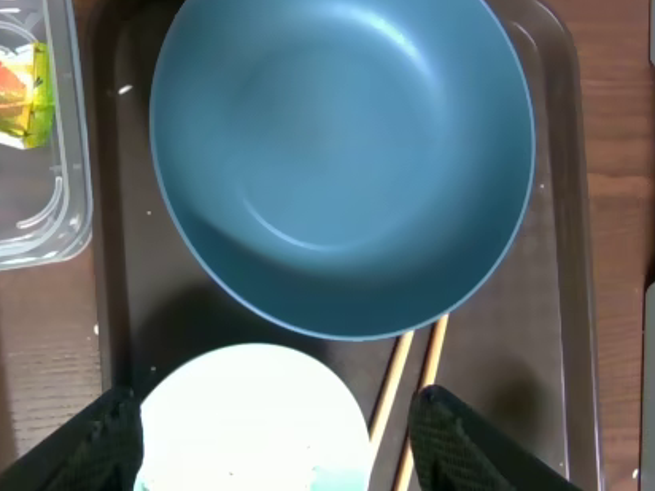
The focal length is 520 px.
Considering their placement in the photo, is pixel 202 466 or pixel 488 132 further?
pixel 488 132

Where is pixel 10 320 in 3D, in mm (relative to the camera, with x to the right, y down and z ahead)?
(-155, 37, 237)

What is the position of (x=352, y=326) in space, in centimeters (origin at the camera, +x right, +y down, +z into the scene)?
(1.1, 4.0, 25.7)

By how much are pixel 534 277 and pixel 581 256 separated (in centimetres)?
3.5

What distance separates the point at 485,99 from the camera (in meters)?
0.293

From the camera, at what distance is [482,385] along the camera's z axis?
33.7 cm

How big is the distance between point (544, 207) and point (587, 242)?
37 millimetres

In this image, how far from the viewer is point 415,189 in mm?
314

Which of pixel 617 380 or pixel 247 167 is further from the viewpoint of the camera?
pixel 617 380

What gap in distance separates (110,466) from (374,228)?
240mm

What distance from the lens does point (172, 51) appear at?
0.222 m

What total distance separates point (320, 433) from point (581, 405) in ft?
0.615

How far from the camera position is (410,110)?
1.017ft

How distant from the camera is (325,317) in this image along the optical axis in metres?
0.259

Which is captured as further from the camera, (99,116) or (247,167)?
(247,167)

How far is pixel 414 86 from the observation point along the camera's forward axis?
30.6 centimetres

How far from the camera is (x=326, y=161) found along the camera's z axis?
0.966 feet

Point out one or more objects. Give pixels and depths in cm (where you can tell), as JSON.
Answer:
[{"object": "white bowl", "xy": [253, 431], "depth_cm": 27.2}, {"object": "clear tub", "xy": [70, 183]}]
